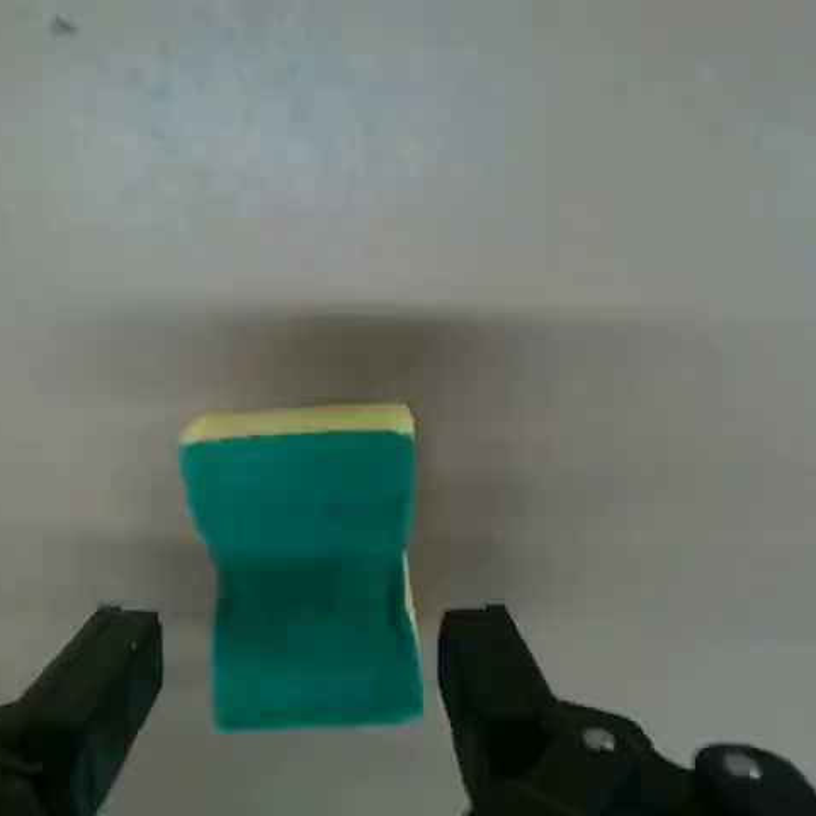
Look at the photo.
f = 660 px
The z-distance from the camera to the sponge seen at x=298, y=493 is 7.6 in.
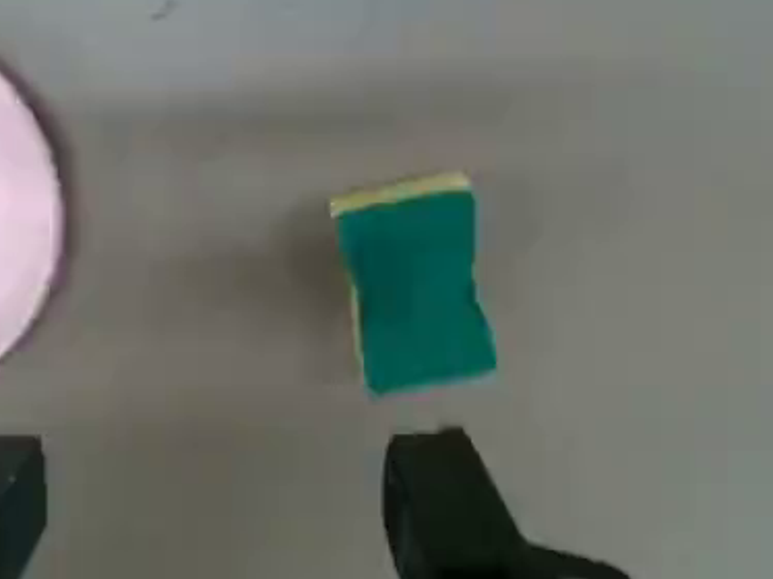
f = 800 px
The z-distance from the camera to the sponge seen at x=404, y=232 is 15.5 in.
